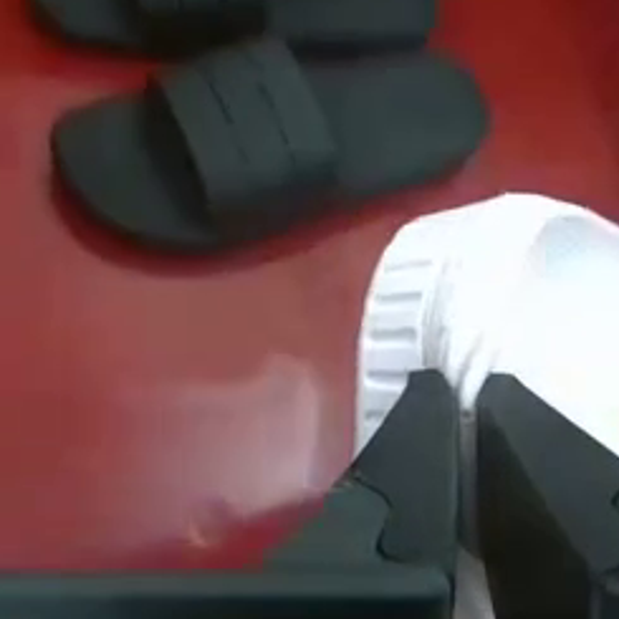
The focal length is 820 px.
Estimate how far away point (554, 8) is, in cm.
58.7
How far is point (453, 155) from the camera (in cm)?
47.6
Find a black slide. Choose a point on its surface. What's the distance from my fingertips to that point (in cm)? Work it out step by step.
Where the fingertips would meet: pixel (467, 399), depth: about 10.9 cm
Black slide: pixel (264, 140), depth: about 40.3 cm
Ahead = object depth - fingertip depth = 40.3 - 10.9 = 29.4 cm
Right of the fingertips: about -7.1 cm
Down from the fingertips: about -7.7 cm
Distance = sqrt(ahead^2 + right^2 + down^2) = sqrt(29.4^2 + (-7.1)^2 + (-7.7)^2) = 31.2 cm
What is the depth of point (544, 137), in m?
0.54
